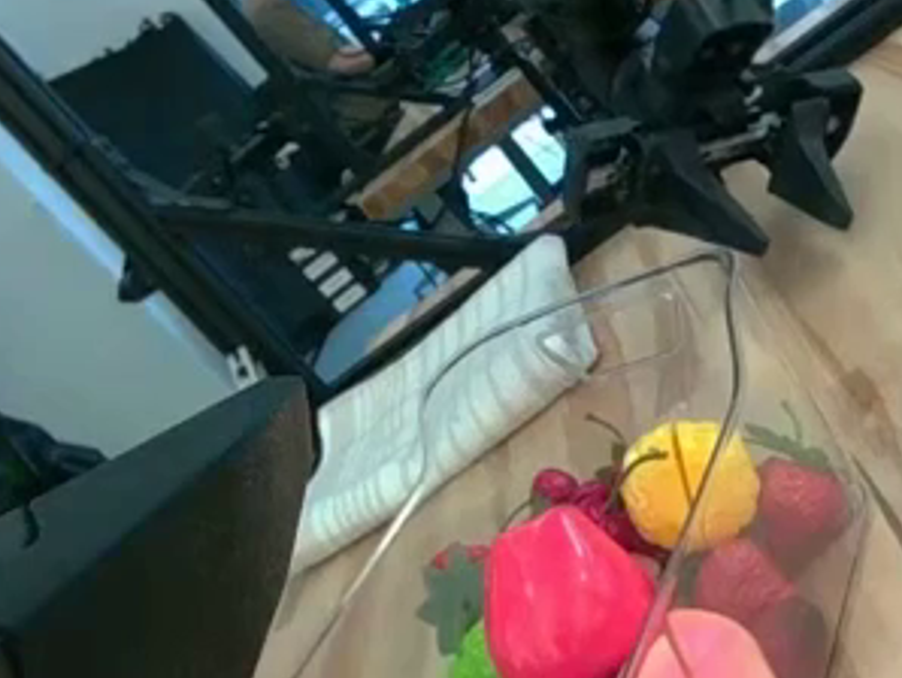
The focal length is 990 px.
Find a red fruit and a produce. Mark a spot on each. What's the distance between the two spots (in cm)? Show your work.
Red fruit: at (740, 576), depth ≈ 33.1 cm
Produce: at (570, 591), depth ≈ 30.6 cm
Difference in the image plane ≈ 5.7 cm
Depth difference = 33.1 - 30.6 = 2.5 cm
Total distance = sqrt(difference in the image plane^2 + depth difference^2) = sqrt(5.7^2 + 2.5^2) = 6.2 cm
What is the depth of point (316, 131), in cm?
206.8
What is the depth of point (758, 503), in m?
0.34
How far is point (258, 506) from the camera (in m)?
0.09
